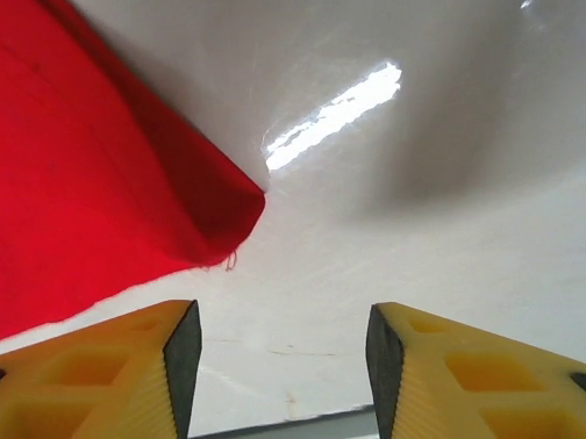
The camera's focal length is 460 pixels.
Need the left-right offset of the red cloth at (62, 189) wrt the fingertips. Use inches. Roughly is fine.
2 inches to the left
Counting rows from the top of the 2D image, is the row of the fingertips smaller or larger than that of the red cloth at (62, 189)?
larger
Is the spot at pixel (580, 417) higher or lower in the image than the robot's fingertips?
lower
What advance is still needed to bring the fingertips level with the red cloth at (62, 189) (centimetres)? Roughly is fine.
3 centimetres
